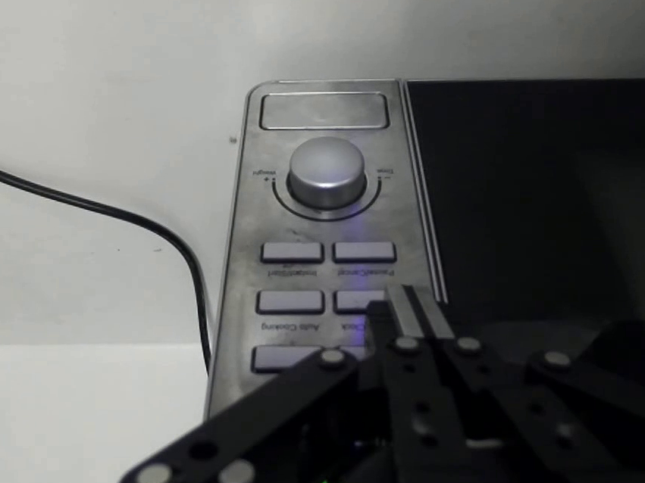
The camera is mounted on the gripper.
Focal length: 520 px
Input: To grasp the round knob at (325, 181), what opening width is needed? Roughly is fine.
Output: Around 3 cm, I'd say.
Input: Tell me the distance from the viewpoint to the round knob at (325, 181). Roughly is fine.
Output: Roughly 20 cm.
